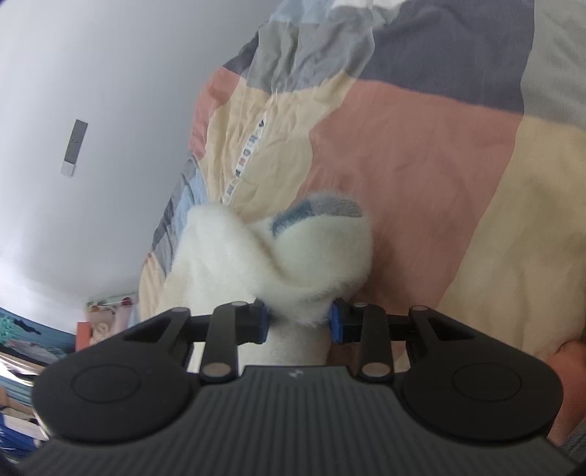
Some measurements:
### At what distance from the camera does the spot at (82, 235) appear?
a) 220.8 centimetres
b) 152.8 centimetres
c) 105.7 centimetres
b

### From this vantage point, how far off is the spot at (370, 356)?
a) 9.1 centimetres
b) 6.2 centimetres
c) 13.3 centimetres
b

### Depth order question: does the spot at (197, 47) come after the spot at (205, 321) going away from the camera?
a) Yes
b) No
a

